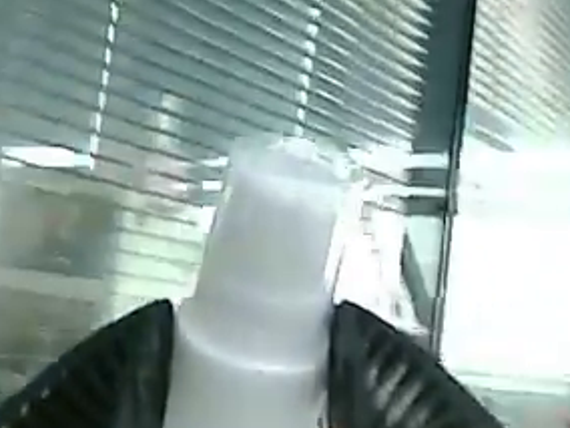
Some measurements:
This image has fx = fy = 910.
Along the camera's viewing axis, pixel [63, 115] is 64cm out.
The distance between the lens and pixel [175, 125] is 73cm.
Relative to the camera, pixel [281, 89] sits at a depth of 82cm.
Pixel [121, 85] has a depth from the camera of 68cm.
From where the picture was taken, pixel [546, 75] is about 125cm away.
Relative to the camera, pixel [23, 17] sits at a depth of 61cm.
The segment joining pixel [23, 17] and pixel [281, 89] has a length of 28cm.
